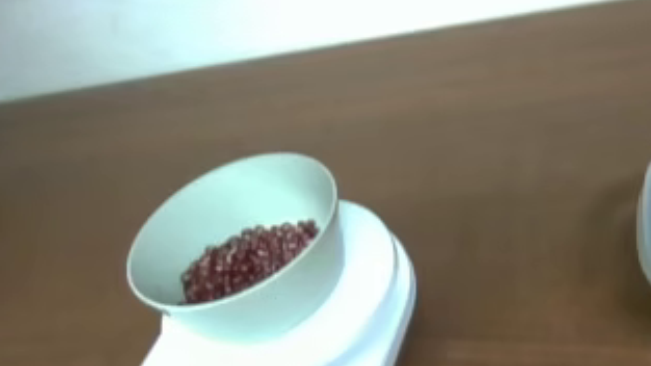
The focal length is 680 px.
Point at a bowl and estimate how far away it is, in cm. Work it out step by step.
Pixel: (269, 190)
Opposite edges: (132, 247), (342, 247)
Size in pixels = 342 - 132 = 210 px
True size ~ 11.9 cm
Depth = focal length * true size / size in pixels = 680 * 11.9 / 210 = 38.5 cm
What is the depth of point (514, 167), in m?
0.471
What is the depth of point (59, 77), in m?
0.812
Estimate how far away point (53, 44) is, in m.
0.779
